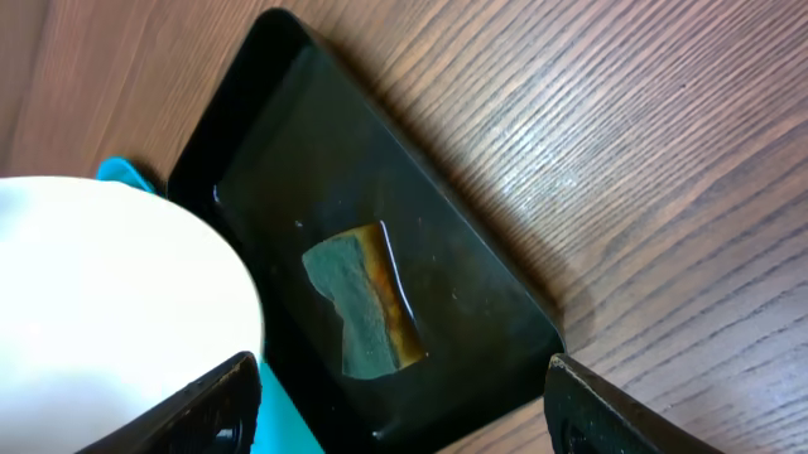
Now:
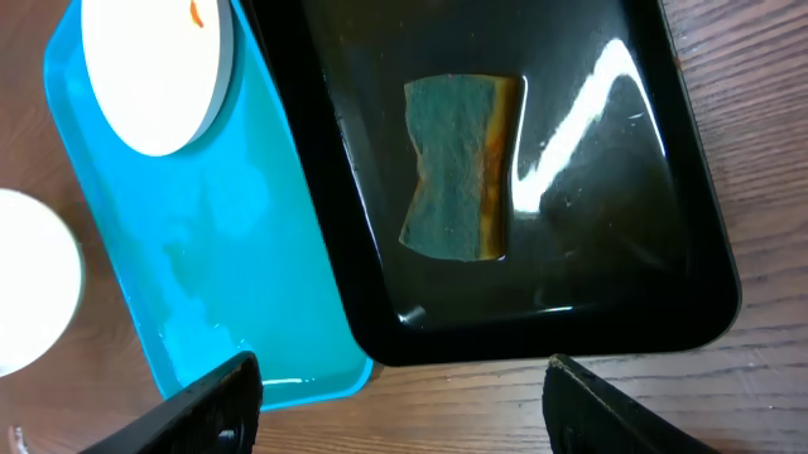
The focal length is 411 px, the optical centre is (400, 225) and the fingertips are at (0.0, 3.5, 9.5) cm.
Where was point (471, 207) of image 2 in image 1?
[380, 328]
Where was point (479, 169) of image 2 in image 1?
[374, 298]
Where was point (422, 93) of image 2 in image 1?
[314, 260]
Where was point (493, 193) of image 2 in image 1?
[393, 311]
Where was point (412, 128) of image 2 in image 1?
[318, 286]
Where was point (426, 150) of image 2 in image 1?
[335, 298]
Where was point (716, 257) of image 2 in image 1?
[551, 311]
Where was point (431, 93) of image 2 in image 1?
[320, 257]
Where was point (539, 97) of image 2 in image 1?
[395, 230]
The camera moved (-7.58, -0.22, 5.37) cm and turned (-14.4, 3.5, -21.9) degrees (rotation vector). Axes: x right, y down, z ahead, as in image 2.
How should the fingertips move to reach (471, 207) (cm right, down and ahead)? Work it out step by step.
In image 1: (380, 328)
Lens distortion: small
Without the rotation = (380, 328) rotated by (14.4, -3.5, 21.9) degrees = (339, 206)
Disparity in x = 339 − 471 = -132 px
Pixels from centre = 339 − 400 = -61 px
Depth = (focal length × move right − pixels from centre × move ahead) / disparity = (411 × (-7.58) − (-61) × 5.37) / (-132) = (-3115.38 − (-327.57)) / (-132) = -2787.81 / (-132) = 21.1 cm
Right of the camera = (x − centre x) × depth / focal length = (471 − 400) × 21.1 / 411 = 3.6 cm
Down from the camera = (y − centre y) × depth / focal length = (207 − 225) × 21.1 / 411 = -0.9 cm
From the fingertips = (right, down, depth) − fingertips = (3.6, -0.9, 21.1) − (0.0, 3.5, 9.5) = (3.6, -4.4, 11.6) cm
Is that point where the fingertips would close? no
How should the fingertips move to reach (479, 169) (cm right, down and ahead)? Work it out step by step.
In image 1: (374, 298)
Lens distortion: small
Without the rotation = (374, 298) rotated by (14.4, -3.5, 21.9) degrees = (344, 177)
Disparity in x = 344 − 479 = -135 px
Pixels from centre = 344 − 400 = -56 px
Depth = (focal length × move right − pixels from centre × move ahead) / disparity = (411 × (-7.58) − (-56) × 5.37) / (-135) = (-3115.38 − (-300.72)) / (-135) = -2814.66 / (-135) = 20.8 cm
Right of the camera = (x − centre x) × depth / focal length = (479 − 400) × 20.8 / 411 = 4.0 cm
Down from the camera = (y − centre y) × depth / focal length = (169 − 225) × 20.8 / 411 = -2.8 cm
From the fingertips = (right, down, depth) − fingertips = (4.0, -2.8, 20.8) − (0.0, 3.5, 9.5) = (4.0, -6.3, 11.3) cm
Is that point where the fingertips would close? no
